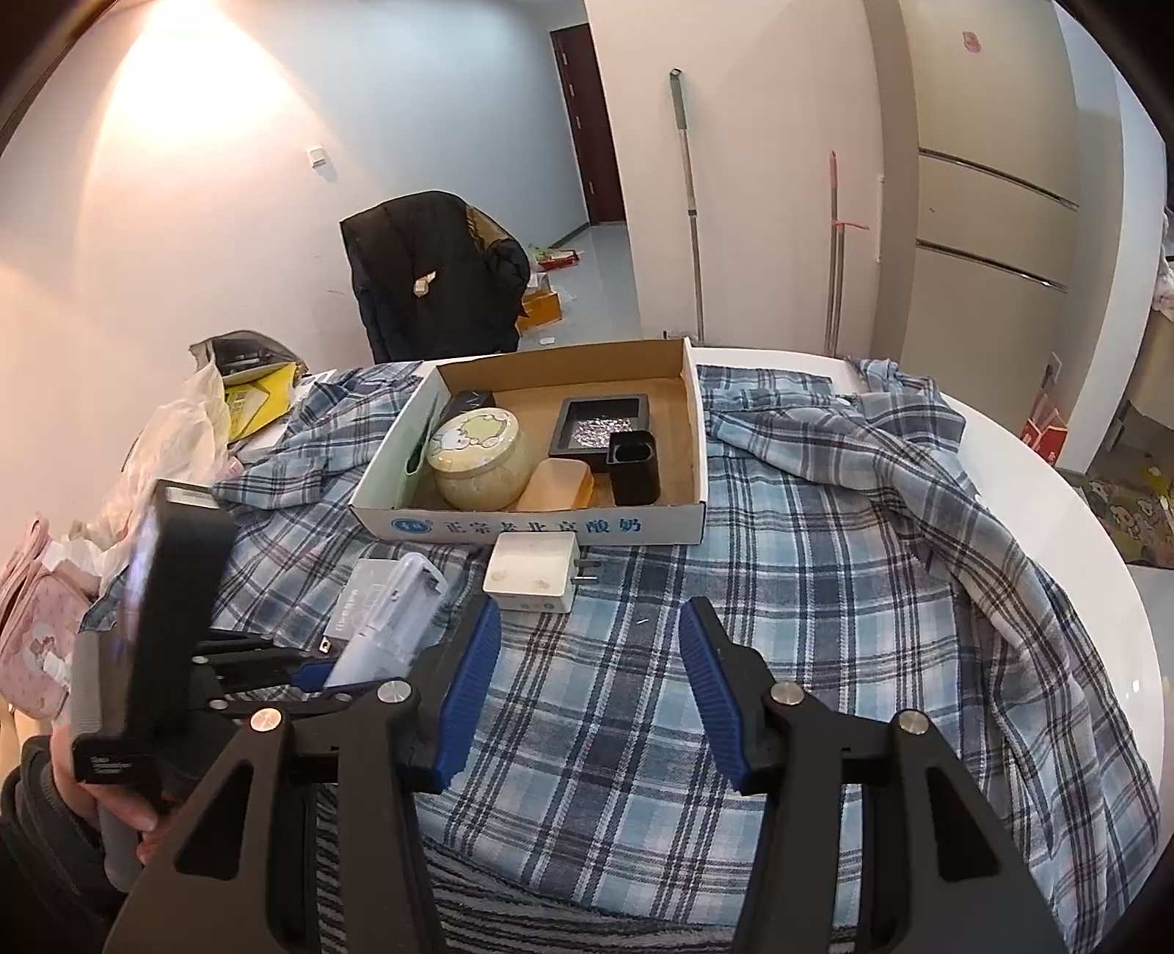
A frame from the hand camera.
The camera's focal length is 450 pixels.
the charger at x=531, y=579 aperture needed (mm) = 53
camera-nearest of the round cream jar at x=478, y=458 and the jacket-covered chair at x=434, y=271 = round cream jar
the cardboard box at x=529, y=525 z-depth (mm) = 267
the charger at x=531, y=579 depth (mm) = 246
